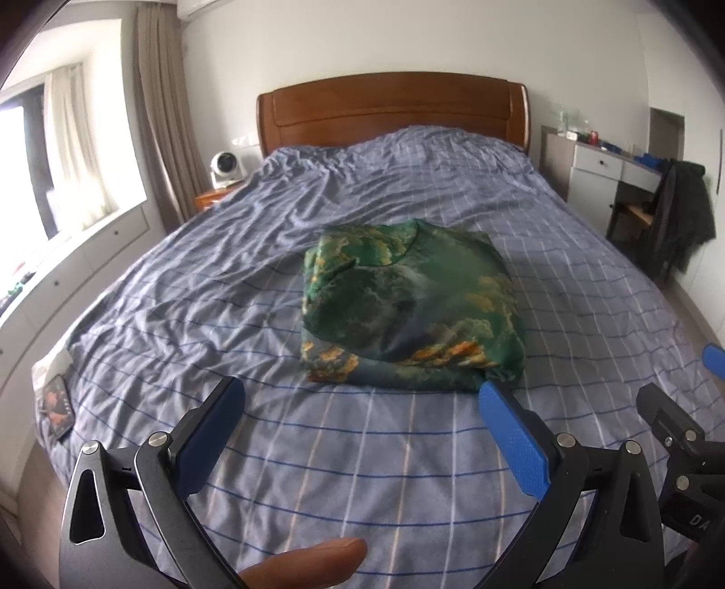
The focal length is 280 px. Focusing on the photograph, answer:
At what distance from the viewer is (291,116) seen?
5.140 ft

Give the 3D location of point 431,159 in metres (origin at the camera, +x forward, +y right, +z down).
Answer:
(1.235, 0.352, -0.703)

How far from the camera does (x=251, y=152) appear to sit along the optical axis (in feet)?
6.220

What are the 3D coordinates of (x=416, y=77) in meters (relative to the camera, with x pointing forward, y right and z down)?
(1.323, 0.356, -1.411)

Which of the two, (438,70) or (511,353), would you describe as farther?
(438,70)

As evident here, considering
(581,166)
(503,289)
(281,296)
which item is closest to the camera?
(503,289)

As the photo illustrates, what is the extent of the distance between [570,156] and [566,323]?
5.042 feet

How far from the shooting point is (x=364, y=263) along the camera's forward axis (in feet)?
1.148

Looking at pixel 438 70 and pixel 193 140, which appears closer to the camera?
pixel 438 70

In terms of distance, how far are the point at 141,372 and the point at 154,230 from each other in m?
2.020

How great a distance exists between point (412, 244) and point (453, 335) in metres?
0.155

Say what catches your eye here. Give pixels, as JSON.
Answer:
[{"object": "person", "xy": [313, 562]}]

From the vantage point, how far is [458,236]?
0.408 metres

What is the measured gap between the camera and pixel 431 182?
1.077m

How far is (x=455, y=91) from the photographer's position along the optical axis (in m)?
1.325

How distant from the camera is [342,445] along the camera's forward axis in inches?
10.65

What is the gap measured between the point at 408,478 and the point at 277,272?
0.440m

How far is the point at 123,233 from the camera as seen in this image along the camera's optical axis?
4.806 feet
